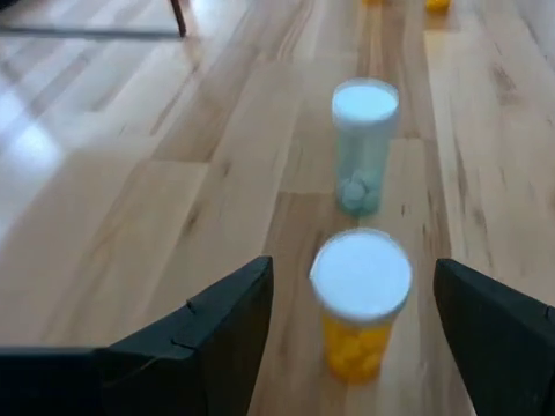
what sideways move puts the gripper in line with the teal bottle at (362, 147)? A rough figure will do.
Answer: 4 mm to the right
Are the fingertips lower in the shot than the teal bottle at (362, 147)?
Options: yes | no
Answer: yes
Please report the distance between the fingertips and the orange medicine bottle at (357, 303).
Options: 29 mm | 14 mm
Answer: 14 mm
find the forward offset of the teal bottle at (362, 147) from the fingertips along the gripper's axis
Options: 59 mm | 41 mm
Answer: 59 mm
